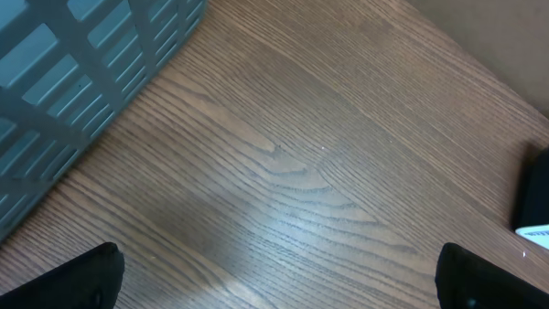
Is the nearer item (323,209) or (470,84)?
(323,209)

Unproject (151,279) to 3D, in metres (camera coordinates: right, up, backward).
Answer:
(-0.104, -0.106, -0.250)

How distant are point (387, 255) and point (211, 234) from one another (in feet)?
0.589

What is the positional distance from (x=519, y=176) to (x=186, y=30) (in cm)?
41.5

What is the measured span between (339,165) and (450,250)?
226 mm

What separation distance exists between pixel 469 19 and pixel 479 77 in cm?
7.3

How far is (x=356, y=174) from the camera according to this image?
0.313m

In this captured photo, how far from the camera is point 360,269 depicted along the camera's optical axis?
11.62 inches

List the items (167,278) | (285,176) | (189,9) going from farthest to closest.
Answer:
(285,176) > (167,278) > (189,9)

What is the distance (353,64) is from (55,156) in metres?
0.291

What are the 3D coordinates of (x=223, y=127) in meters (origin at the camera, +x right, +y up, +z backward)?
(-0.049, 0.026, -0.288)

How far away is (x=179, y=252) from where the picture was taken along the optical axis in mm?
259

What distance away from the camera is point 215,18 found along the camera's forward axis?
30.6 cm

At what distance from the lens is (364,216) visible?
306mm

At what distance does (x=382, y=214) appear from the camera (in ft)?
1.022

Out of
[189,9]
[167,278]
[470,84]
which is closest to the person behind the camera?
[189,9]

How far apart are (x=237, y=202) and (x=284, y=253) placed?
65 mm

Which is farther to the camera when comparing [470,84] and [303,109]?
[470,84]

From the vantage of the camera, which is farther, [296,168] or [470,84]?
[470,84]

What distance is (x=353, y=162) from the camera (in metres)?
0.314

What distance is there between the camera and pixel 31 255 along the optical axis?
0.233m

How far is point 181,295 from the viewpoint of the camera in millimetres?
253

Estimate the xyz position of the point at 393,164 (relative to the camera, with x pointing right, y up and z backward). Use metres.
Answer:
(0.131, -0.011, -0.325)
